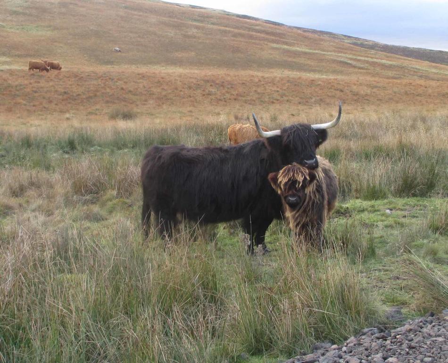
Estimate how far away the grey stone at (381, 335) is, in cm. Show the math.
Edge pixels: (372, 336), (389, 334)
True span ≈ 11.6 cm
Span in pixels = √((389 - 372)² + (336 - 334)²) = 17 px
Focal length ≈ 470 px
Distance = focal length · true span / span in pixels = 470 · 11.6 / 17 = 320.7 cm
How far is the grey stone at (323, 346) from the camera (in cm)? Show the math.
Edge pixels: (312, 347), (332, 344)
True span ≈ 13.8 cm
Span in pixels = √((332 - 312)² + (347 - 344)²) = 20 px
Distance = focal length · true span / span in pixels = 470 · 13.8 / 20 = 324.3 cm
